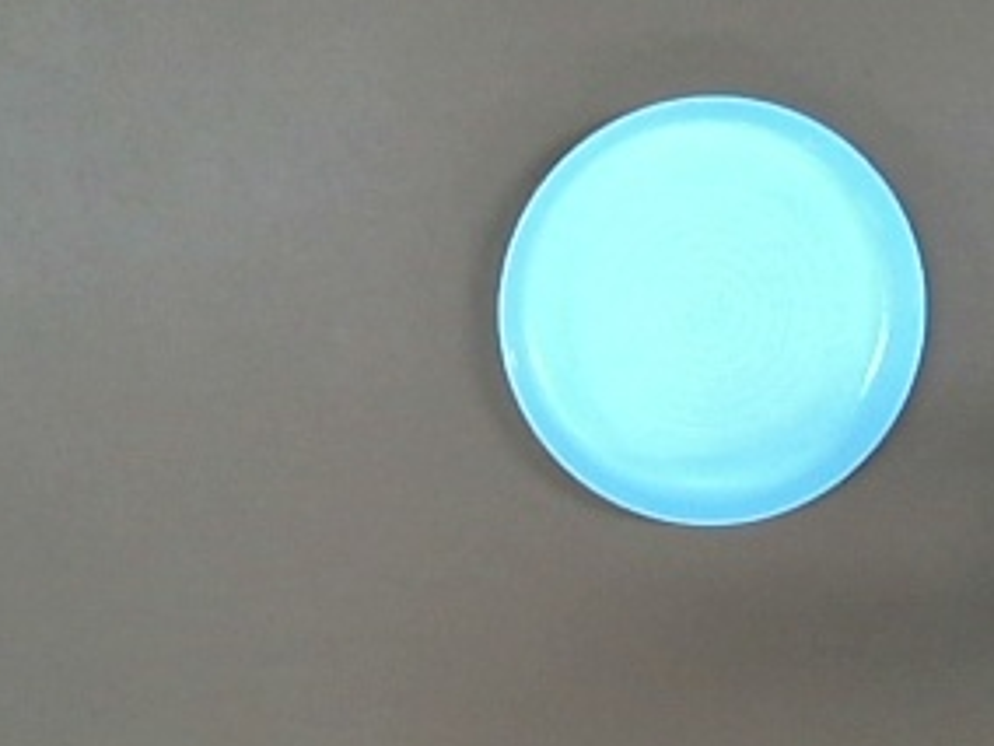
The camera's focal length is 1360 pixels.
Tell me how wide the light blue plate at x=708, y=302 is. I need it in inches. Approximately 7.4 inches
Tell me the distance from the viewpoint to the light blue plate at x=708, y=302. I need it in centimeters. Approximately 60.2 centimeters
